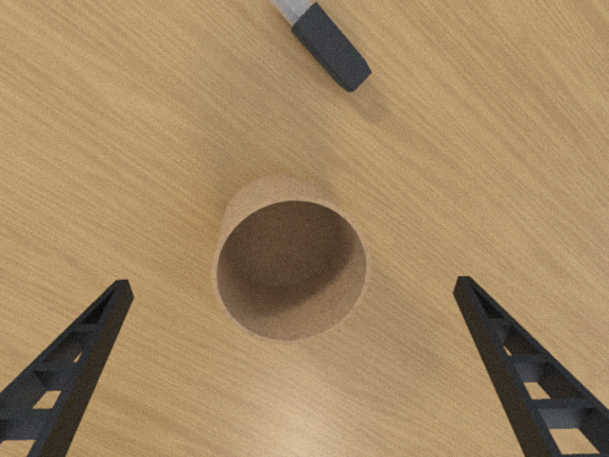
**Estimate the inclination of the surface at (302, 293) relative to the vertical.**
1°.

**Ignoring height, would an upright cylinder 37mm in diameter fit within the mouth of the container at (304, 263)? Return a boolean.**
True

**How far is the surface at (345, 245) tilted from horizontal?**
89°.

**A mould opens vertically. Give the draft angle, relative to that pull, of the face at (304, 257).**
90°.

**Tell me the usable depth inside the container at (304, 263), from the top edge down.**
53mm.

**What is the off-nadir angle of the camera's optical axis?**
19°.

